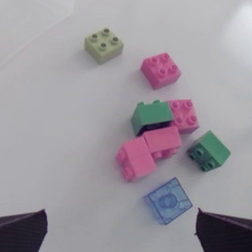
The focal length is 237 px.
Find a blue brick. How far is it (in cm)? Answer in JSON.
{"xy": [168, 203], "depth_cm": 20.0}
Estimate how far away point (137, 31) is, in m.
0.27
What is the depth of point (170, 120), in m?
0.21
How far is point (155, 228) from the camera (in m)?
0.22
